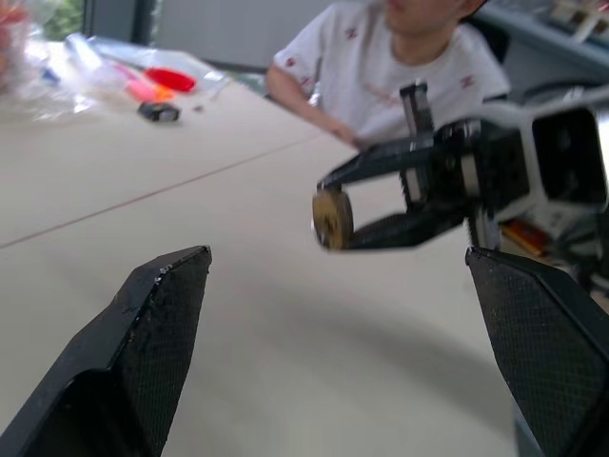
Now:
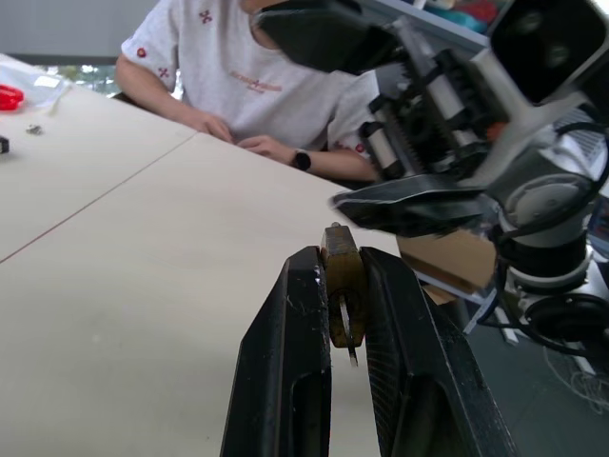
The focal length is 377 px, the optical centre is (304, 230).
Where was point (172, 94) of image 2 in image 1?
[309, 101]
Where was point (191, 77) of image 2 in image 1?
[328, 87]
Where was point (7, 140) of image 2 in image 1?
[178, 111]
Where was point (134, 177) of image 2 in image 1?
[266, 158]
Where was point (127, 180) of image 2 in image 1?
[260, 159]
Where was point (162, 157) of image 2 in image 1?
[292, 147]
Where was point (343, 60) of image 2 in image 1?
moved
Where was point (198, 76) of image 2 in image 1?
[335, 86]
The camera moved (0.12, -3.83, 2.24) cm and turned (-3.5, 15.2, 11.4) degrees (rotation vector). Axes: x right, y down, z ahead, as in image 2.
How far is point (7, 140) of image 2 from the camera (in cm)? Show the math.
Match in image 1: (178, 111)
Lens distortion: too large to triangulate
Estimated depth: about 40.2 cm
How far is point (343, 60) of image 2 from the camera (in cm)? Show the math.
Match in image 1: it moved, so can't triangulate
Estimated depth: about 15.9 cm
